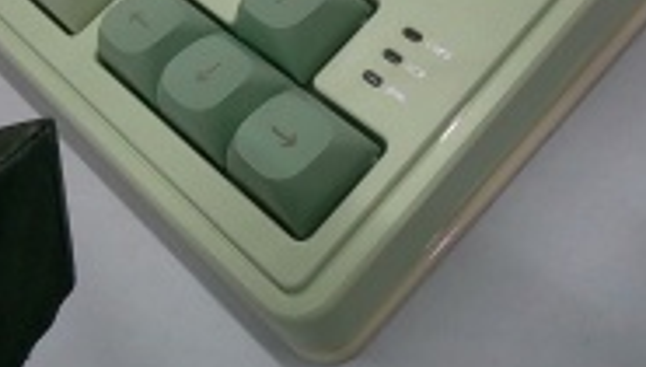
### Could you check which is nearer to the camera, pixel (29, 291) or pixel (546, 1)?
pixel (29, 291)

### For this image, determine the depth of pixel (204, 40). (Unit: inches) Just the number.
4.9

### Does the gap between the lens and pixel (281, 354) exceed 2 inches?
Yes

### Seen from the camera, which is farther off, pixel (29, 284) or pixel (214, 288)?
pixel (214, 288)

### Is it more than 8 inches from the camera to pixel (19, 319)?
No

